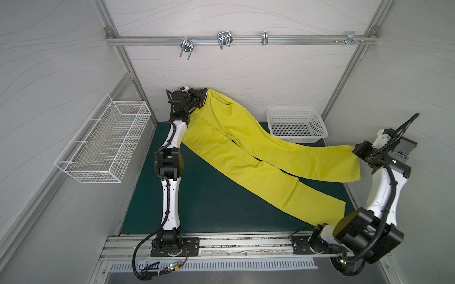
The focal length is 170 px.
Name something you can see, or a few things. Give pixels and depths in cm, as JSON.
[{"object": "horizontal aluminium rail", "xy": [110, 40], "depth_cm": 78.7}, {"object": "metal U-bolt hook", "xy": [188, 45], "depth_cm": 79.9}, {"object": "white slotted cable duct", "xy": [302, 262], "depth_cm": 72.1}, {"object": "metal double hook clamp", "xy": [225, 38], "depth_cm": 78.1}, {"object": "metal bracket hook", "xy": [351, 39], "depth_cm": 77.7}, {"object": "small metal hook", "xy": [265, 39], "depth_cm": 80.0}]
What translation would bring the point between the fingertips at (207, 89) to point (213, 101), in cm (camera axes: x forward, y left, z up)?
1.3, -3.5, -6.5
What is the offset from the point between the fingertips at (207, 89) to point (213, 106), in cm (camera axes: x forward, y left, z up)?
2.7, -3.1, -9.0
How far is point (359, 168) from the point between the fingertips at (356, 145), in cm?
10.4
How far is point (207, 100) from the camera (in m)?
0.97
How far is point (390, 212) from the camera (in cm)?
41.3
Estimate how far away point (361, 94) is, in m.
0.90
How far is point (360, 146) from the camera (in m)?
0.67
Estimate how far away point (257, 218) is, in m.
0.83
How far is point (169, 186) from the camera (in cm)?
66.7
